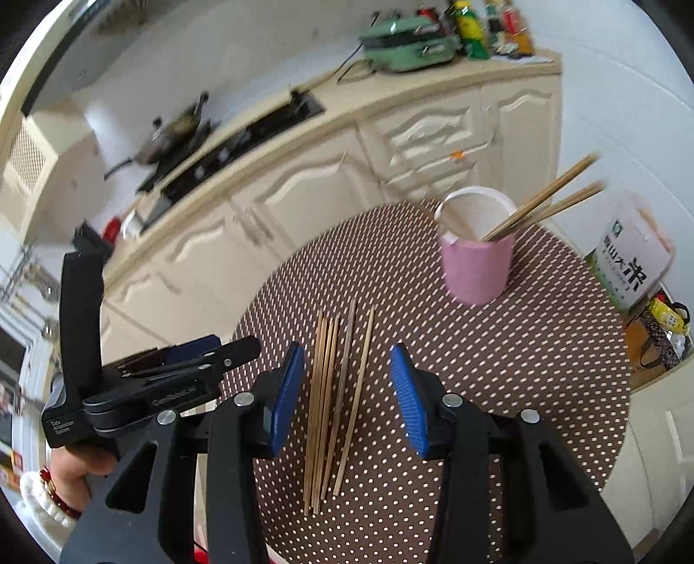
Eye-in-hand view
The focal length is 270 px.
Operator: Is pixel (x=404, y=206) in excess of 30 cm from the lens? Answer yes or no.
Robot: yes
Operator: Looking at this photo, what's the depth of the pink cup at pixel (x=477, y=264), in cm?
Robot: 22.6 cm
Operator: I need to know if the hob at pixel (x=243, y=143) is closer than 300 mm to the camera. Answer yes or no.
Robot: no
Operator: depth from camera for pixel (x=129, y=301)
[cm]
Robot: 83.6 cm
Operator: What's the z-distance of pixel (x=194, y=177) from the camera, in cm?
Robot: 71.6 cm
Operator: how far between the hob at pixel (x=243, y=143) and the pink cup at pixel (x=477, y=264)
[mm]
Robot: 748 mm
